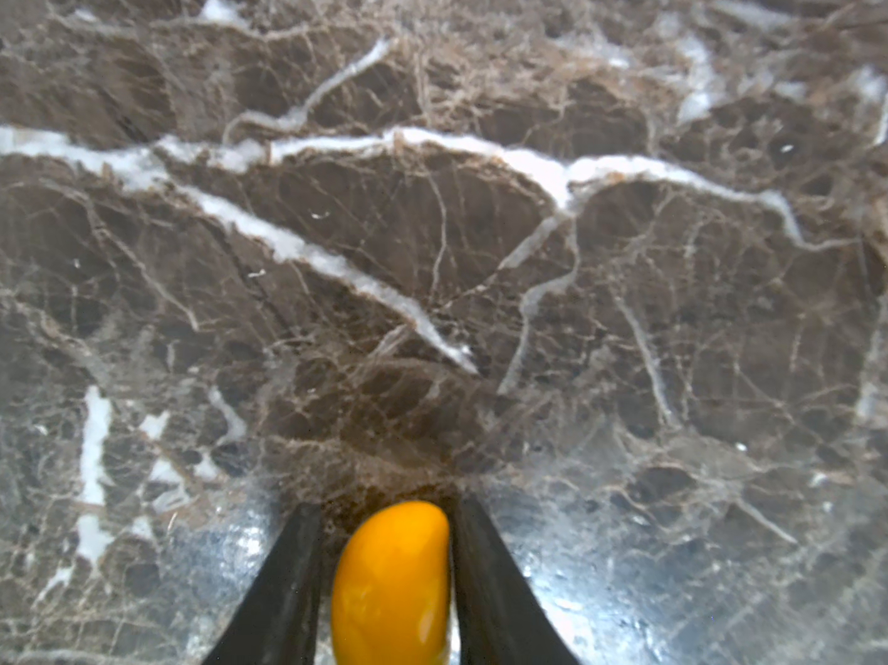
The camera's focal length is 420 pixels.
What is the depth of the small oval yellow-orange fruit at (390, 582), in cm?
8.4
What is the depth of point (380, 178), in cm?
10.1
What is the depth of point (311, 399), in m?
0.10
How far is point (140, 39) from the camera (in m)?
0.10
